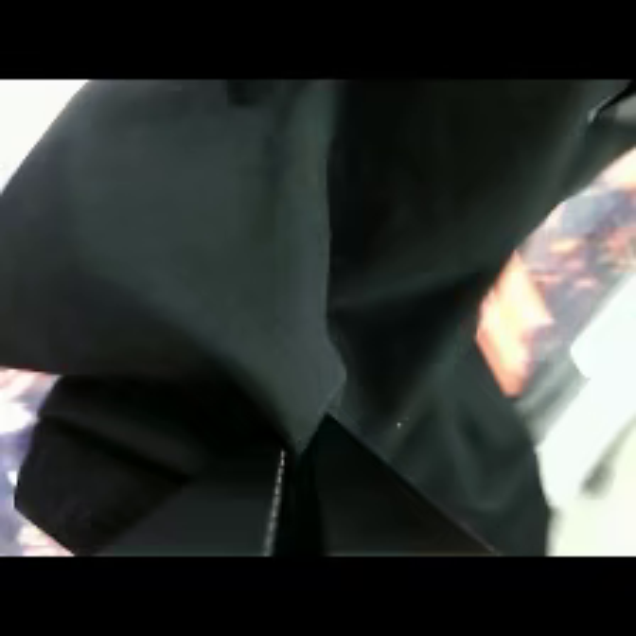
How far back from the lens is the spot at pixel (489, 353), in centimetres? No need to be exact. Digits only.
48
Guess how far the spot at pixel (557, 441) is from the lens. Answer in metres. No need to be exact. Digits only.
0.51
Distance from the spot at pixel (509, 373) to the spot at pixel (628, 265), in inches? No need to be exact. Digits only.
7
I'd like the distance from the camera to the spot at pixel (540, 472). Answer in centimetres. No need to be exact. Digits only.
49
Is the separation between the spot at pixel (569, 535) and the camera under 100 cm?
yes
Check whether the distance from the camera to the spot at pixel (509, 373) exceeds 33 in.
no
